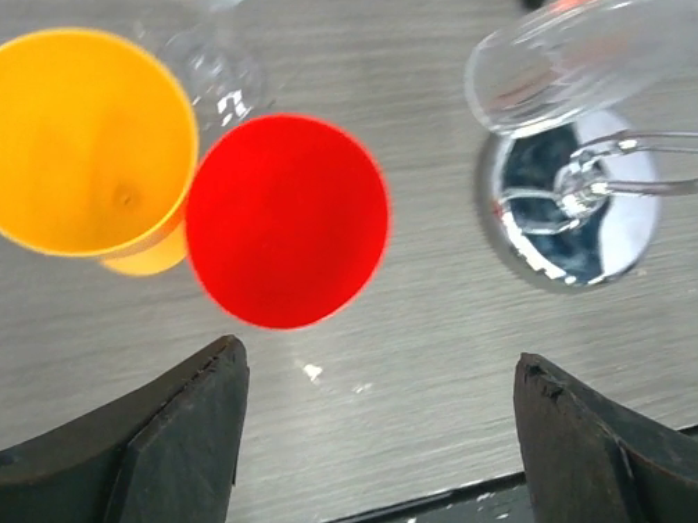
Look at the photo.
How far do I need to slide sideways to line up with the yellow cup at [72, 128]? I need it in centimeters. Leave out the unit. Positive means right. -14.1
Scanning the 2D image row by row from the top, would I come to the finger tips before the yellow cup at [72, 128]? no
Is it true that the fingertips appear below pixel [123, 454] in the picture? no
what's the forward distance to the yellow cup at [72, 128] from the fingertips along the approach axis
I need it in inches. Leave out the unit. 5.7
